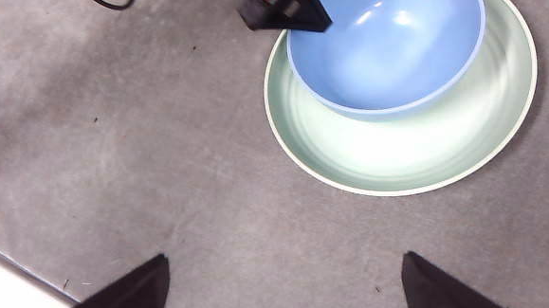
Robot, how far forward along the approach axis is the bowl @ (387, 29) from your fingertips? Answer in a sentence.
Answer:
The forward distance from the fingertips along the approach axis to the bowl @ (387, 29) is 11.0 in.
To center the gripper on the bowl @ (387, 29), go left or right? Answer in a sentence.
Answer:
In the photo, the bowl @ (387, 29) is found to the right of the gripper.
